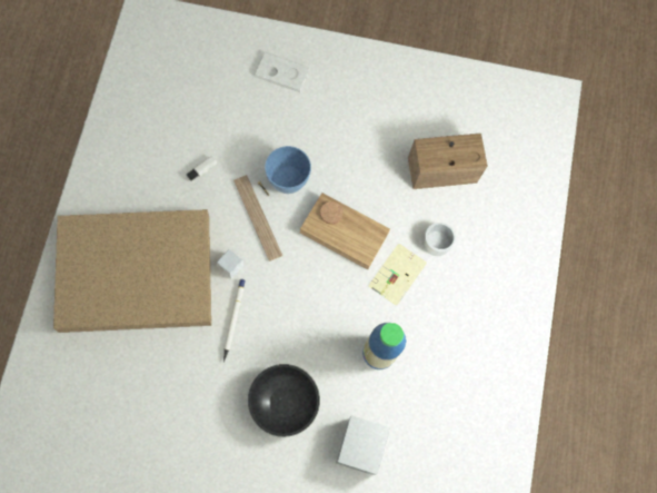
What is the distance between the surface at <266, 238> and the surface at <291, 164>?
129 mm
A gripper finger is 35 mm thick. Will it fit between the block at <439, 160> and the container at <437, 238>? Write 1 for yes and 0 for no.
1
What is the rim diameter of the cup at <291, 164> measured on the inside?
67 mm
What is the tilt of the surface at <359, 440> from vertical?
90 degrees
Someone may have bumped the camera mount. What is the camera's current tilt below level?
72 degrees
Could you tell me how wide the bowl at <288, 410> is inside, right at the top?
94 mm
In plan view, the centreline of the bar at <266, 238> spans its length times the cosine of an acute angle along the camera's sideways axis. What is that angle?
66 degrees
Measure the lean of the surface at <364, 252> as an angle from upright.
90 degrees
